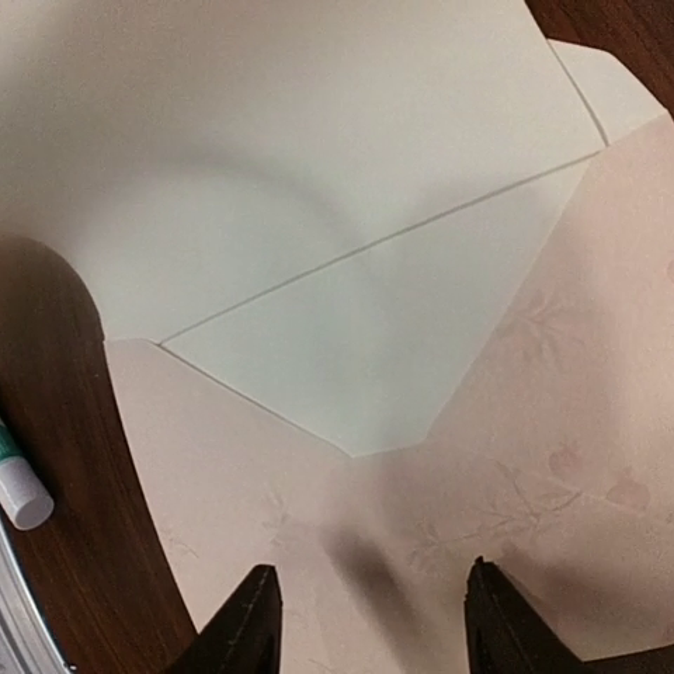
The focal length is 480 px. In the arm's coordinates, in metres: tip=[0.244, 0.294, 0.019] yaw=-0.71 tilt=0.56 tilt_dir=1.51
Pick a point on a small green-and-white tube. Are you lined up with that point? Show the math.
Small green-and-white tube: pixel (14, 483)
Going straight down, the gripper lands at: (389, 569)
Gap right in the picture ≈ -0.142 m
Gap up in the picture ≈ 0.002 m
Picture right, in the arm's axes = (cos(yaw), sin(yaw)) = (cos(-0.71), sin(-0.71)) = (0.758, -0.652)
Picture up, in the arm's axes = (-sin(yaw), cos(yaw)) = (0.652, 0.758)
Move = gap right × picture right + gap up × picture up = -0.142 × (0.758, -0.652) + 0.002 × (0.652, 0.758) = (-0.106, 0.094) m
Target = tip + move = (0.244, 0.294) + (-0.106, 0.094) = (0.138, 0.388) m
Distance to move = √((-0.106)² + 0.094²) = 0.142 m
Lined up (within 0.02 m)? 0.142 ≥ 0.02, so no
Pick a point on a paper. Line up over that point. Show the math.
Paper: pixel (598, 457)
Going straight down, the gripper lands at: (389, 569)
Gap right in the picture ≈ 0.045 m
Gap up in the picture ≈ 0.029 m
Picture right, in the arm's axes = (cos(yaw), sin(yaw)) = (cos(-0.71), sin(-0.71)) = (0.758, -0.652)
Picture up, in the arm's axes = (-sin(yaw), cos(yaw)) = (0.652, 0.758)
Move = gap right × picture right + gap up × picture up = 0.045 × (0.758, -0.652) + 0.029 × (0.652, 0.758) = (0.053, -0.007) m
Target = tip + move = (0.244, 0.294) + (0.053, -0.007) = (0.297, 0.287) m
Distance to move = √(0.053² + (-0.007)²) = 0.053 m
Lined up before the move (within 0.02 m)? 0.053 ≥ 0.02, so no
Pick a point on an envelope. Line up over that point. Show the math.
Envelope: pixel (402, 256)
Going straight down, the gripper lands at: (389, 569)
Gap right in the picture ≈ 0.005 m
Gap up in the picture ≈ 0.071 m
Picture right, in the arm's axes = (cos(yaw), sin(yaw)) = (cos(-0.71), sin(-0.71)) = (0.758, -0.652)
Picture up, in the arm's axes = (-sin(yaw), cos(yaw)) = (0.652, 0.758)
Move = gap right × picture right + gap up × picture up = 0.005 × (0.758, -0.652) + 0.071 × (0.652, 0.758) = (0.050, 0.051) m
Target = tip + move = (0.244, 0.294) + (0.050, 0.051) = (0.294, 0.345) m
Distance to move = √(0.050² + 0.051²) = 0.071 m
Lined up before the move (within 0.02 m)? 0.071 ≥ 0.02, so no
